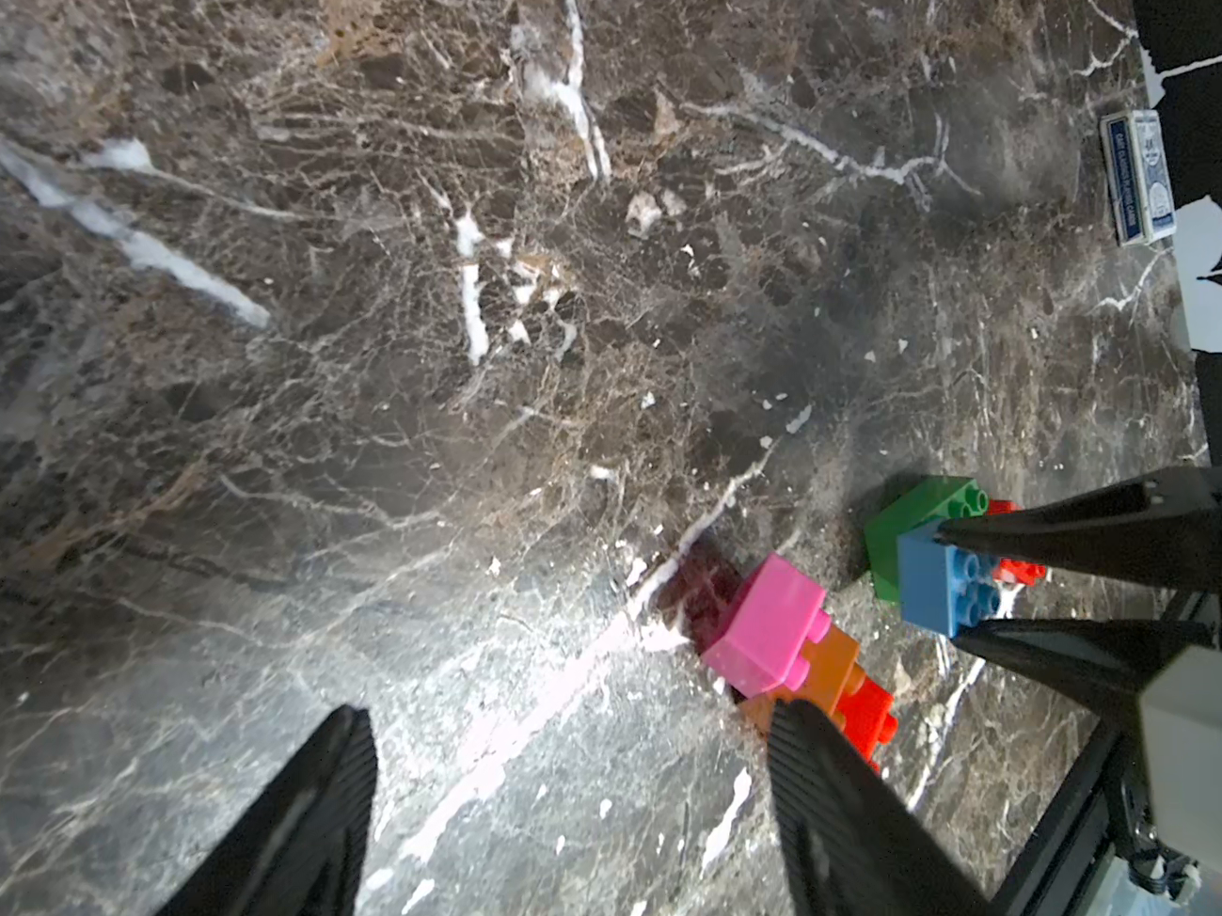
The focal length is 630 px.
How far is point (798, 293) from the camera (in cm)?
25.8
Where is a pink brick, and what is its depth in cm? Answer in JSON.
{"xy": [776, 620], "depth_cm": 19.1}
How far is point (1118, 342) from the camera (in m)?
0.47
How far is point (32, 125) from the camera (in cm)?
12.6
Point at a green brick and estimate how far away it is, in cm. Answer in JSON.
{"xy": [939, 498], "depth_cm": 27.4}
